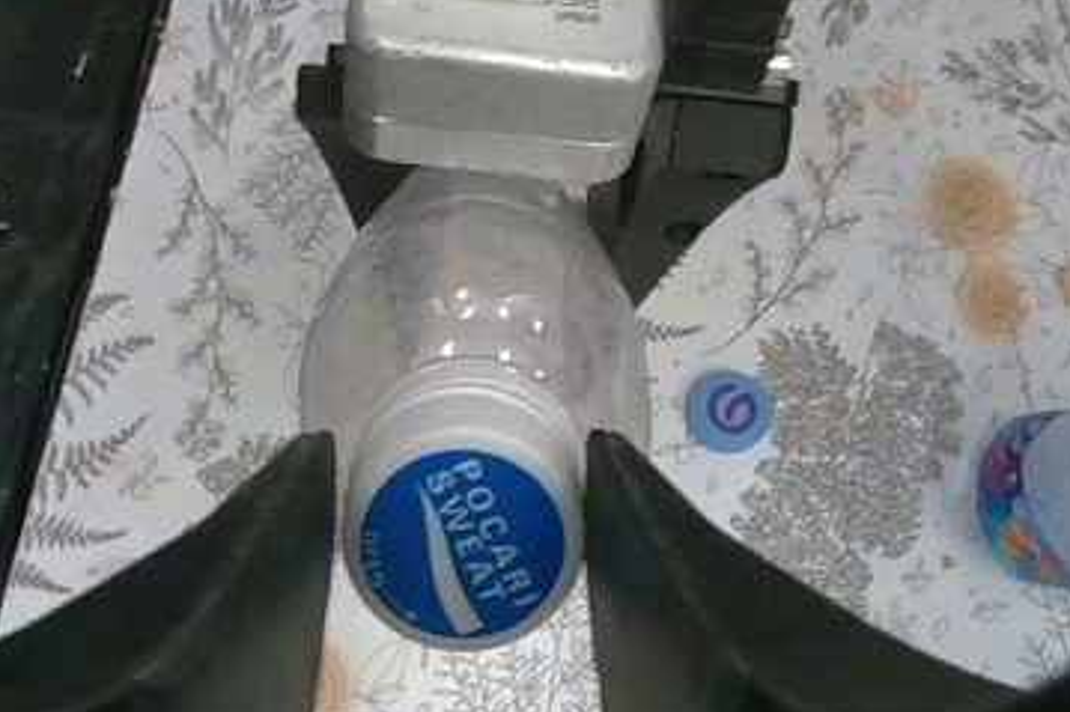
If you convert top-origin pixel y to y-up coordinates using y' = height - y, which has the smaller y', the bottle at x=478, y=341 or the blue label at x=463, y=537?
Answer: the blue label
Rebuilding this photo as paper cutout layers, should the blue cap at x=728, y=403 be placed behind the blue label at x=463, y=537?
Answer: yes
If this photo were mirrored left to right, would the blue cap at x=728, y=403 end up on the right half?
Answer: no
If the arm was aimed at the blue cap at x=728, y=403 but stopped at the bottle at x=478, y=341, on which side of its target did it miss, left or right?
Answer: left
